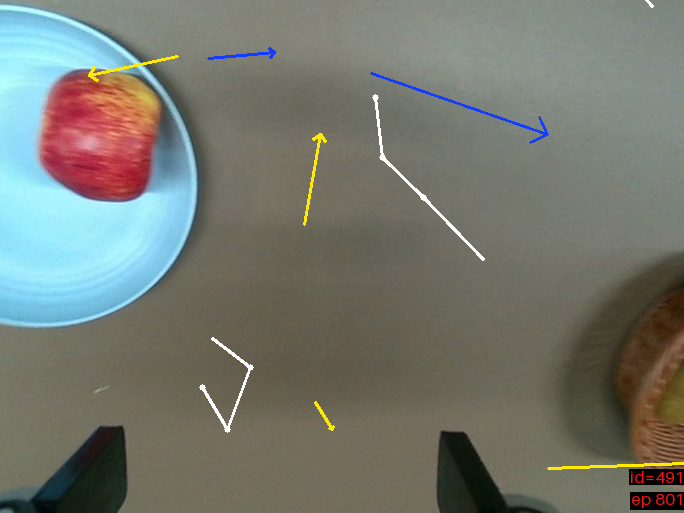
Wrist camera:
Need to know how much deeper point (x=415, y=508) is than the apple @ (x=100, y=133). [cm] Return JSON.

{"result_cm": 27.3}

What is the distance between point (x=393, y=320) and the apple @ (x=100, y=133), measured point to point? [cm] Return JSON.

{"result_cm": 27.8}

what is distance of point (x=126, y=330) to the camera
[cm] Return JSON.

{"result_cm": 39.3}

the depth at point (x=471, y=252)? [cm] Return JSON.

{"result_cm": 45.4}

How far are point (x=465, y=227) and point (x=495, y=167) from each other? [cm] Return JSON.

{"result_cm": 5.4}

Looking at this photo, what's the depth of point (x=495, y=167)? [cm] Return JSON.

{"result_cm": 43.2}

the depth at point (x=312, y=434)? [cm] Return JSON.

{"result_cm": 47.5}

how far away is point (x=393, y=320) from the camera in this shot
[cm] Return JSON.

{"result_cm": 45.6}

